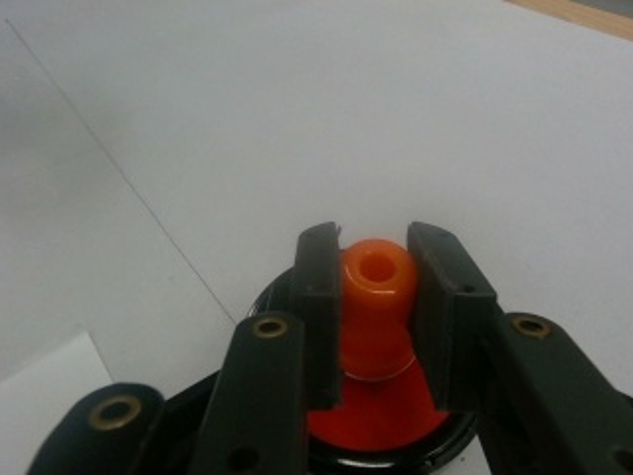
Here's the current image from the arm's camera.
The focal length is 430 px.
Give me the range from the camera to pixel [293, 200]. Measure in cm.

Approximately 17.4 cm.

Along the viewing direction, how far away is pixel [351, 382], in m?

That's 0.093 m.

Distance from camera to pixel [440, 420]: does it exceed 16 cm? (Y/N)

N

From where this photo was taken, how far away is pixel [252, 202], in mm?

Maybe 175 mm.

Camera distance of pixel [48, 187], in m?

It's 0.187 m away.

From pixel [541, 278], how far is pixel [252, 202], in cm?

Best guess: 11.1 cm.

